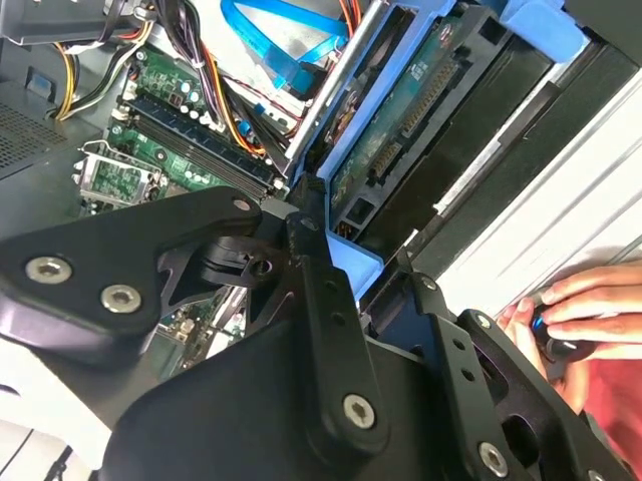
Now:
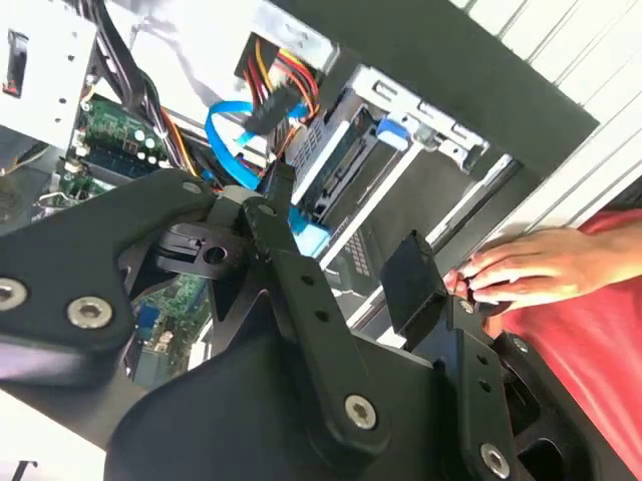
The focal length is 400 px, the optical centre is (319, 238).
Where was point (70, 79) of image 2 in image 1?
out of view
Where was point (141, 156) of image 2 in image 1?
[184, 110]
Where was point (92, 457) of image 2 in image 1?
on the gripper
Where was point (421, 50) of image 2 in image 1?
out of view
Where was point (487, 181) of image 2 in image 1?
[555, 77]
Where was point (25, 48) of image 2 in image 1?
out of view
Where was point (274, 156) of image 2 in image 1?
[310, 98]
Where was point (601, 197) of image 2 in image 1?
out of view
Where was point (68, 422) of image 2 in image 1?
on the gripper
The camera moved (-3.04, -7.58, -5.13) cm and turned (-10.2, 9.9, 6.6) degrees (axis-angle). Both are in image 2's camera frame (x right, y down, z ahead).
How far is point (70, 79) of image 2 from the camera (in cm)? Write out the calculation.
In image 1: out of view, so can't triangulate
Depth by eye ≈ 16.5 cm
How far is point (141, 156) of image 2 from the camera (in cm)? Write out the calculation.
In image 1: (184, 110)
Lens distortion: small
Corrected for the turn = (184, 110) rotated by (10.2, -9.9, -6.6) degrees = (65, 35)
Parallax in y = 35 - 156 = -121 px
Pixels from centre = 35 - 238 = -203 px
Depth = (focal length · move down - pixels from centre · move ahead) / parallax = (400 · (-7.58) - (-203) · (-5.13)) / (-121) = (-3032 - 1041.39) / (-121) = -4073.39 / (-121) = 33.7 cm
